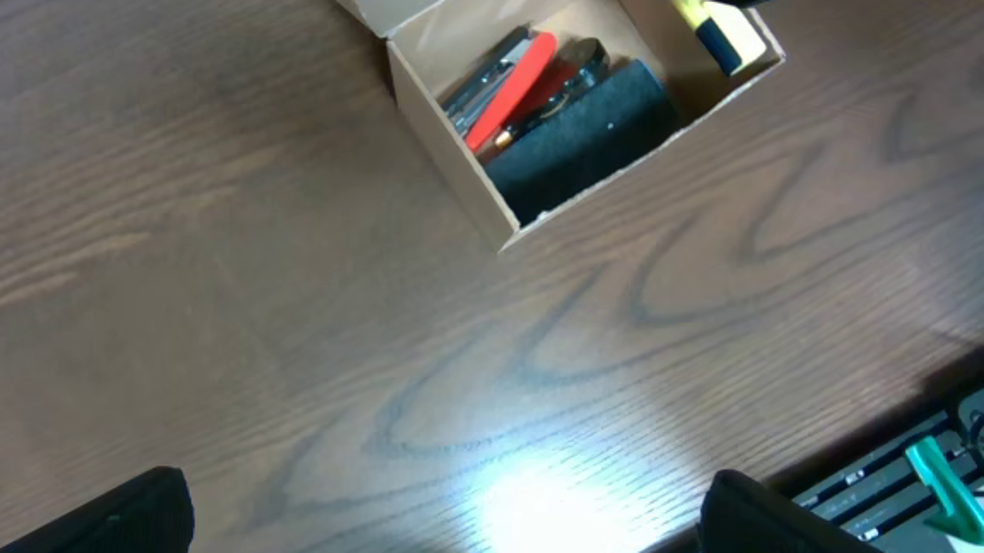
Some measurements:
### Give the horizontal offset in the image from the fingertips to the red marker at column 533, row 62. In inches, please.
right 2.6 in

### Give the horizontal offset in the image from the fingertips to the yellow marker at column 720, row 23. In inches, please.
right 6.3 in

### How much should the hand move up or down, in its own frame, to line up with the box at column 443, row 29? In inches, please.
up 2.9 in

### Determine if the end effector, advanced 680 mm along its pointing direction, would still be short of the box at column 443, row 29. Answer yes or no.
no

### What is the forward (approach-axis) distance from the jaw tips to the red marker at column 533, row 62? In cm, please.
35.9 cm

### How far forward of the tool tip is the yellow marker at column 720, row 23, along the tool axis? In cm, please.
28.6 cm

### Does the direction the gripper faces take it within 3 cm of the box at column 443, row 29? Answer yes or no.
no

